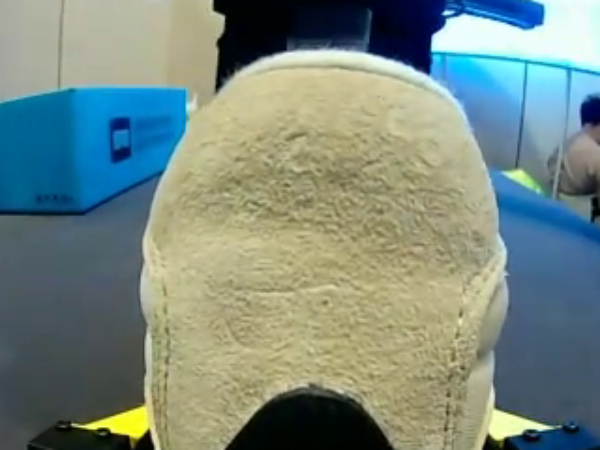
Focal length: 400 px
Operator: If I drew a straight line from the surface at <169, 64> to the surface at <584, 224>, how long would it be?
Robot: 2727 mm
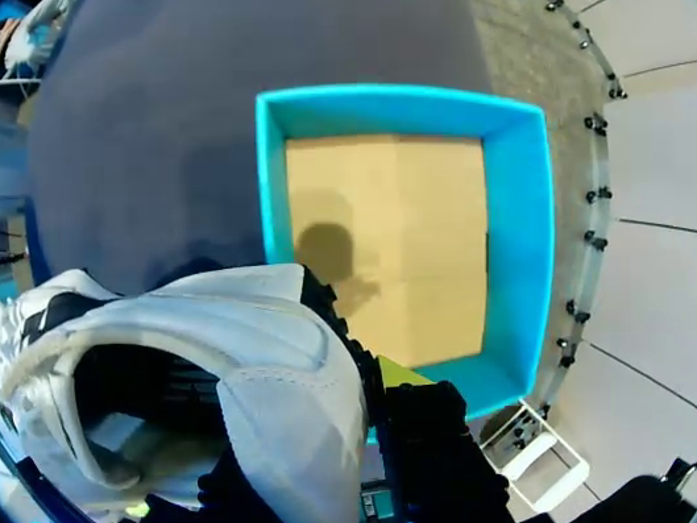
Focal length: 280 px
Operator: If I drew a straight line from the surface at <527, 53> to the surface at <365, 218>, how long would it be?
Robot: 1712 mm
